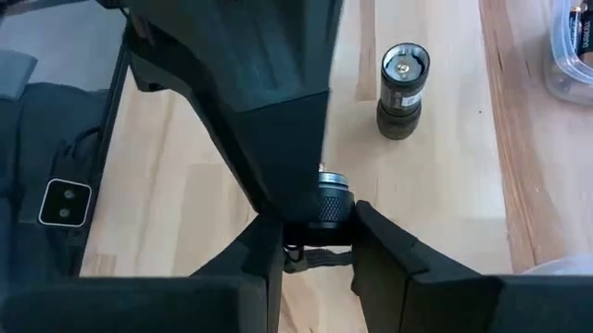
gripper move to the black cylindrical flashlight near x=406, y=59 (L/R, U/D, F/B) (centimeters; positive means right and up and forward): +5.8, +5.3, +10.3
